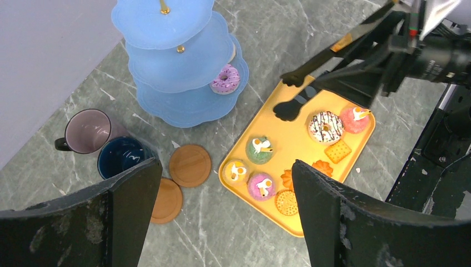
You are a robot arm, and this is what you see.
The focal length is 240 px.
(1) Should an alarm that triggers when the dark-blue mug at (125, 152) is left of the gripper in the camera view stay silent?
Solution: no
(2) If the gripper was sweeping leftward in the camera view to line up with the mauve mug at (92, 128) and stopped now, which describes its error, overshot or stopped short?
Solution: stopped short
